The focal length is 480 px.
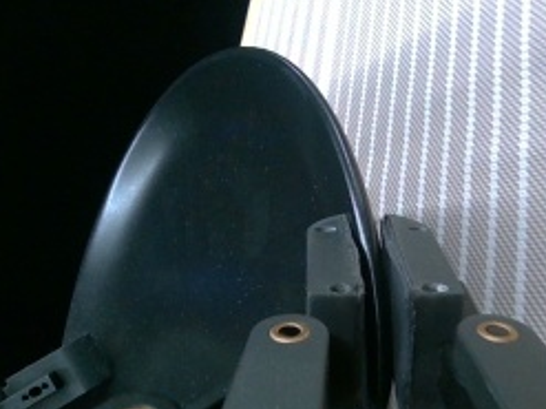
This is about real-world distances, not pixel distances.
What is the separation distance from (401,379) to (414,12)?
229mm

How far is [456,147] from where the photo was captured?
0.666 feet

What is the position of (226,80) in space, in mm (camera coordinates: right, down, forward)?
(-17, -47, 187)

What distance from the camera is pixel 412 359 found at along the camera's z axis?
73 mm

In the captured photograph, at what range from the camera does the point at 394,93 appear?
0.823 feet

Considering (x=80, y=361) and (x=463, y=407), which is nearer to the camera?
(x=463, y=407)

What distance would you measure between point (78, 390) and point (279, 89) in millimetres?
159

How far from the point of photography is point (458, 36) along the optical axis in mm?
222

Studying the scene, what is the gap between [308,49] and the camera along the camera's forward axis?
35.2cm

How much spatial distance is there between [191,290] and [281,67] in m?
0.092

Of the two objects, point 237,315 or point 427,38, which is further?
point 427,38

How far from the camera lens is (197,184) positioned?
20.3 cm

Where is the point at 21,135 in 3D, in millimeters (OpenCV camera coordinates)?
(-276, -75, 567)

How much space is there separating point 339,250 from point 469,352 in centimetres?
3.1

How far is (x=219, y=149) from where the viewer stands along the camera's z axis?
0.193 m

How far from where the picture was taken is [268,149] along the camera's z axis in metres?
0.167

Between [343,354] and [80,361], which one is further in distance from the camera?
[80,361]

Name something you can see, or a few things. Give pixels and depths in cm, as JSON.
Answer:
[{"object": "plate", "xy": [213, 250], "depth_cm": 18.7}]
